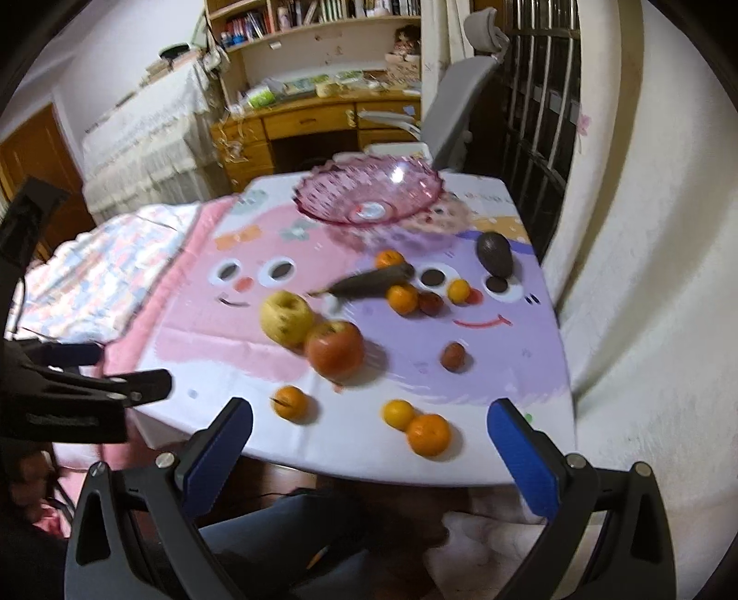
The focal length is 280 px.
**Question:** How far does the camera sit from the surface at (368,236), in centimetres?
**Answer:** 48.4 centimetres

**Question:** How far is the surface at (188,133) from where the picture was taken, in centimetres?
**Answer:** 109.3 centimetres

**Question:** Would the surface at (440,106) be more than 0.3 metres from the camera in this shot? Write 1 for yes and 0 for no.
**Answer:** 1

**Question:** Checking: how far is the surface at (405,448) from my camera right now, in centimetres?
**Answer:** 27.9 centimetres

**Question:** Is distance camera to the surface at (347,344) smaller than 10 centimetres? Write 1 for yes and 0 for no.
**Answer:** 0

